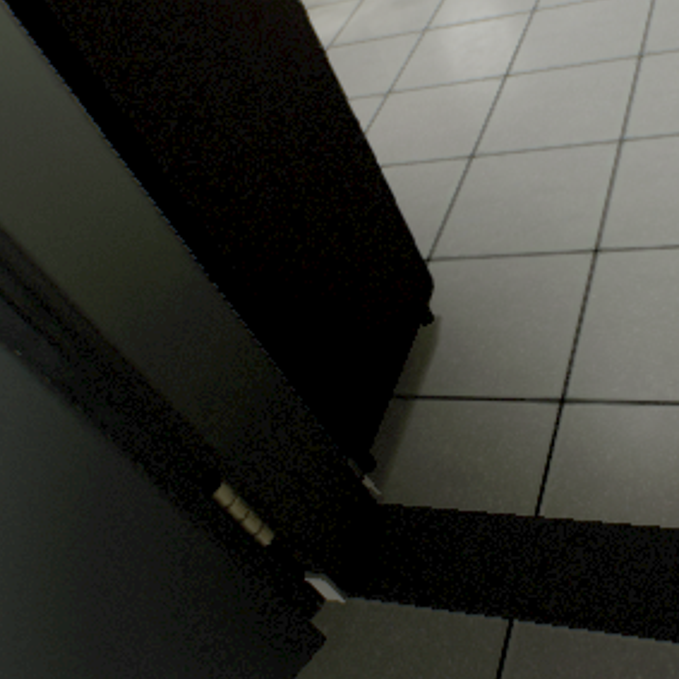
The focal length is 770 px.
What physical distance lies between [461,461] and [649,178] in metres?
1.02

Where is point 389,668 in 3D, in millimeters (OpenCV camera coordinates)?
(108, 614, 1450)

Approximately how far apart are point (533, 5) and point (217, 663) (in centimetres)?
280

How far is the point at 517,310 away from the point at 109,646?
3.91 feet

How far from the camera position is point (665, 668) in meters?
1.22

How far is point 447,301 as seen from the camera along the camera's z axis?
6.81 ft

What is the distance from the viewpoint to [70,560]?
112 centimetres

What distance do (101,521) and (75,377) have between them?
0.66 ft

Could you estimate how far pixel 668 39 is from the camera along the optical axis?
8.24ft

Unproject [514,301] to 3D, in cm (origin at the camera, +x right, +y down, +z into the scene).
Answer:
(47, -10, 196)

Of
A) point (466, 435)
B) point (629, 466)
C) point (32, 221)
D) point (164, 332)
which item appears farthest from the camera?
point (466, 435)

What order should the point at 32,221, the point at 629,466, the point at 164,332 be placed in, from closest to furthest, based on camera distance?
the point at 32,221
the point at 164,332
the point at 629,466

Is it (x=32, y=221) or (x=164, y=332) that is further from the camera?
(x=164, y=332)

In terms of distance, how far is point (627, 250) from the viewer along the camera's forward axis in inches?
75.1

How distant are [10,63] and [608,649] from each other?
4.09 ft

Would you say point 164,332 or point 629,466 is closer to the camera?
point 164,332

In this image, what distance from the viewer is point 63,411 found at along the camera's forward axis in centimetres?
105

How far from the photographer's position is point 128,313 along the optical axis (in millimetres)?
1130

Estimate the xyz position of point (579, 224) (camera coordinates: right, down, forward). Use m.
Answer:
(0.68, -0.32, 2.06)

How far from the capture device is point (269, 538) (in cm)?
142

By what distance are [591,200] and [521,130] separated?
0.51 m

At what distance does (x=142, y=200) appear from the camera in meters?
1.15
